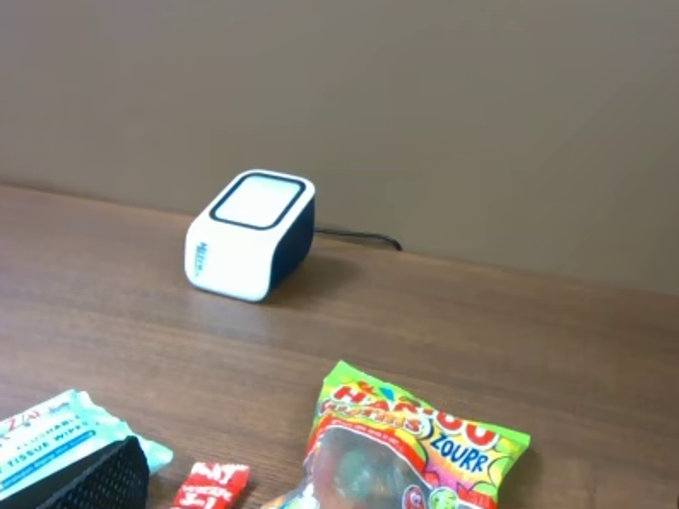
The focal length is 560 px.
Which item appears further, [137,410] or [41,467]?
[137,410]

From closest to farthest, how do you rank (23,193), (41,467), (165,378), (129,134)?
1. (41,467)
2. (165,378)
3. (129,134)
4. (23,193)

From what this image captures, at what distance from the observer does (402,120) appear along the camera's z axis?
58.9cm

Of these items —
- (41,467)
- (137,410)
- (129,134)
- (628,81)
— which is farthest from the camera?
(129,134)

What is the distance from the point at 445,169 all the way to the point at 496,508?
385mm

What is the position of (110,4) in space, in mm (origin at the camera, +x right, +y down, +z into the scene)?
(-244, -271, 641)

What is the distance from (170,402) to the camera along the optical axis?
39.3 centimetres

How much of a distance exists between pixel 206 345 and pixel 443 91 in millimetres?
337

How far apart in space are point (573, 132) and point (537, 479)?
35.5 centimetres

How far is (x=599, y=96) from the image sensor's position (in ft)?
1.692

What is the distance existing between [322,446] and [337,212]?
392 mm

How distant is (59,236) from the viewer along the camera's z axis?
0.644 meters

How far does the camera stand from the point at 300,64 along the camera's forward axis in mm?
600

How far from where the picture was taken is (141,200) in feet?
2.422

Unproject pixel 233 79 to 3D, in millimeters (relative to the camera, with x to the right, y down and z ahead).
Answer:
(-113, -192, 632)

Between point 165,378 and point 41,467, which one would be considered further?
point 165,378

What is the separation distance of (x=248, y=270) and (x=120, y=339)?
116 mm

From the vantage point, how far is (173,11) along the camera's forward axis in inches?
24.46

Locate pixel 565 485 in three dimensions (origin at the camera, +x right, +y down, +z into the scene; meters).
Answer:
(0.140, 0.144, 0.324)

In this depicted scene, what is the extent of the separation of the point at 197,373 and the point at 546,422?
256 mm

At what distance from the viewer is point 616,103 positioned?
513 millimetres

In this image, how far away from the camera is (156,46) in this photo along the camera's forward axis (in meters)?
0.645

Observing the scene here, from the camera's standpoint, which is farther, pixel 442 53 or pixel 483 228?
pixel 483 228
